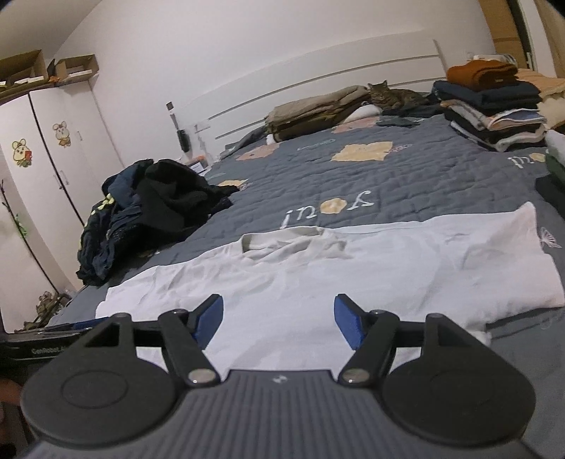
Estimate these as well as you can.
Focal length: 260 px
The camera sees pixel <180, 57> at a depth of 162 centimeters.
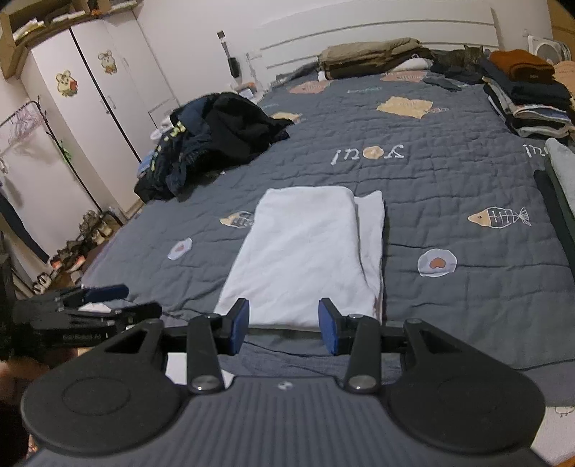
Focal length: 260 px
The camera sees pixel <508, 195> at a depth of 41 centimeters.
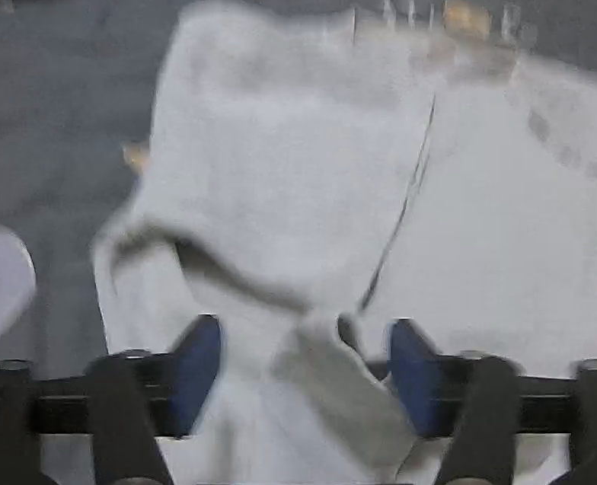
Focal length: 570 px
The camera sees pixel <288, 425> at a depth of 21 centimeters.
